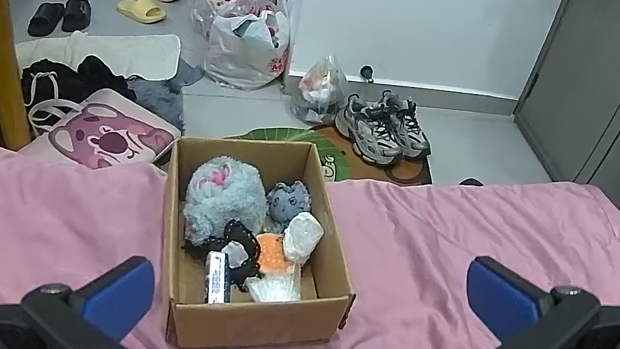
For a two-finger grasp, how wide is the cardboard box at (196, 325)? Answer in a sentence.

The cardboard box at (196, 325) is approximately 16.5 cm in width.

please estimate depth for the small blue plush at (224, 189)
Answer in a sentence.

Along the camera's viewing axis, the small blue plush at (224, 189) is 48.4 cm out.

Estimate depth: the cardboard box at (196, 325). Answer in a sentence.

Relative to the camera, the cardboard box at (196, 325) sits at a depth of 37.4 cm.

